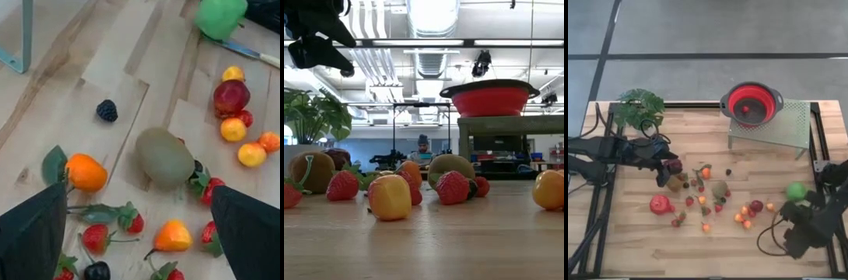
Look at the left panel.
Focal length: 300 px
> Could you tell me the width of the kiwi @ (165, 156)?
73 mm
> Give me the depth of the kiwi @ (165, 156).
319 mm
